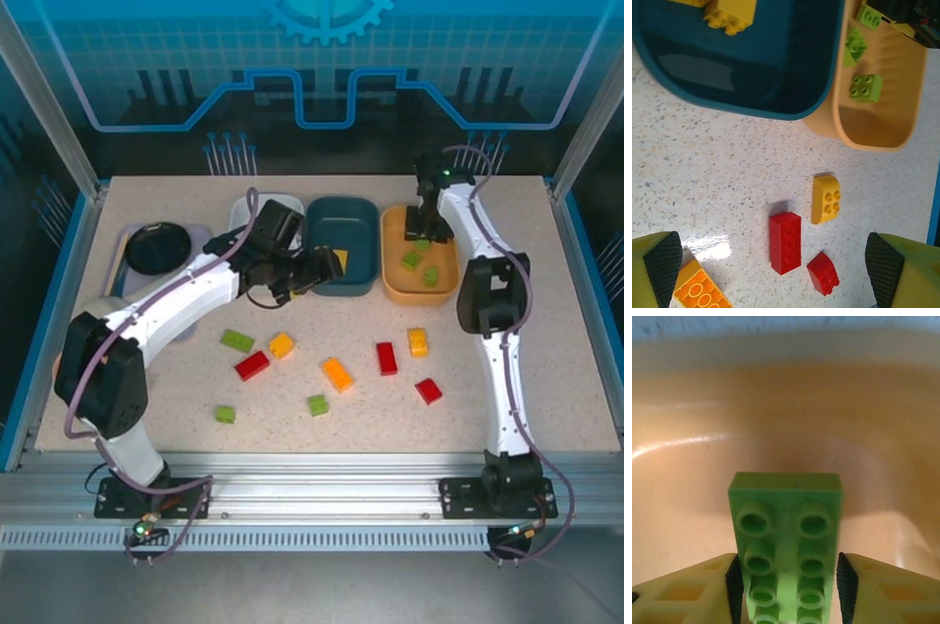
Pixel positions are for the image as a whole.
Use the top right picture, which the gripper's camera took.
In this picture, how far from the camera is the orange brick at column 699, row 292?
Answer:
22.4 centimetres.
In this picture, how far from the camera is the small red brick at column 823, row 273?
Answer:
33.8 centimetres.
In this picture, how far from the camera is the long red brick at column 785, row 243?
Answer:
28.1 centimetres.
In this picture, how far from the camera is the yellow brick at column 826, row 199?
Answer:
31.6 centimetres.
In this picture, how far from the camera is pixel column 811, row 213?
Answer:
33.3 centimetres.
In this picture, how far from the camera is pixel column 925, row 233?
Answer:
57.3 centimetres.
